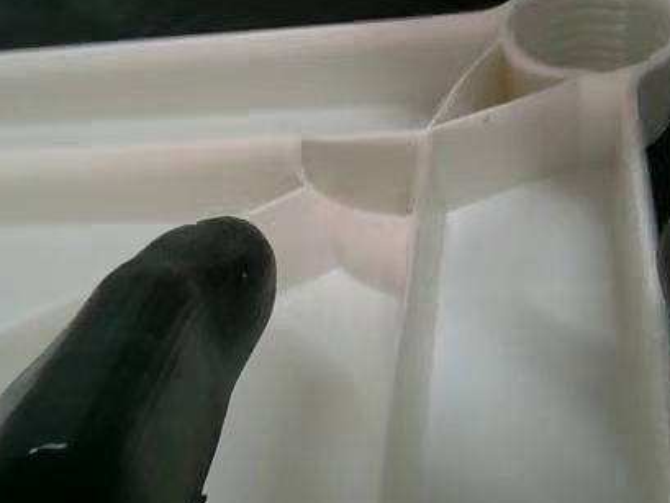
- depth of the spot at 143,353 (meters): 0.067
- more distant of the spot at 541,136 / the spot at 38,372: spot at 541,136
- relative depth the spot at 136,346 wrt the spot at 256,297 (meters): -0.027
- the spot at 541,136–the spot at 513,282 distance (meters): 0.039
